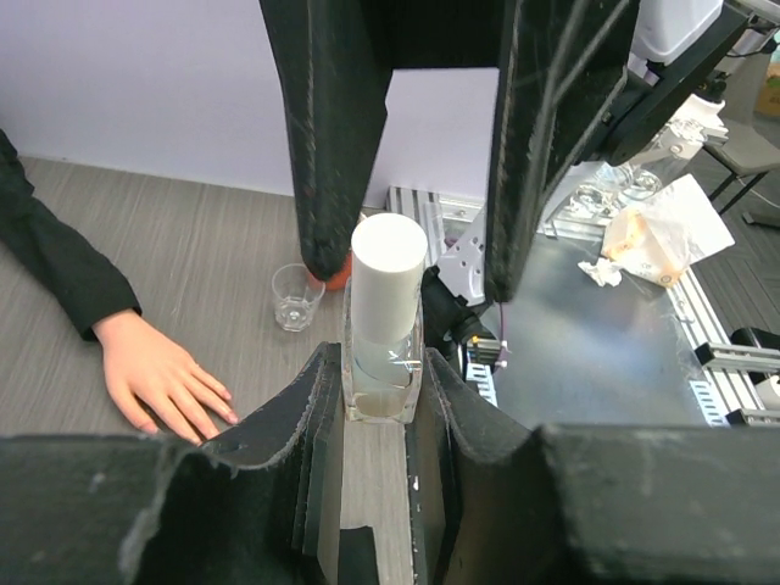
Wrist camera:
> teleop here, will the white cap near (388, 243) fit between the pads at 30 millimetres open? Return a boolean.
True
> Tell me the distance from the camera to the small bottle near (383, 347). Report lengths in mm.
Around 116 millimetres
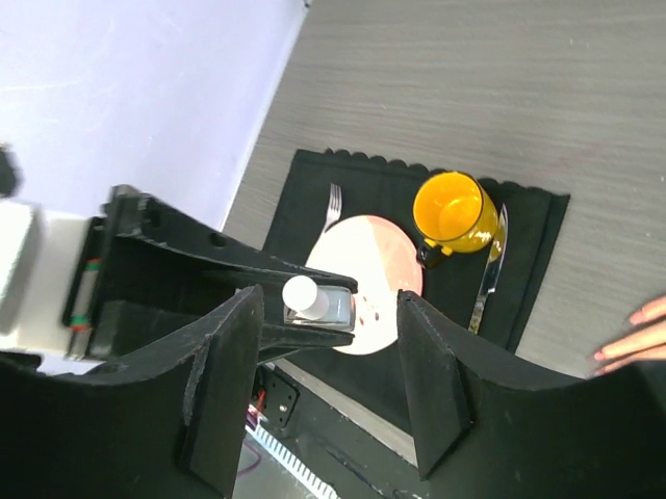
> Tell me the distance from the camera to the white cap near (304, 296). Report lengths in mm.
Around 181 millimetres
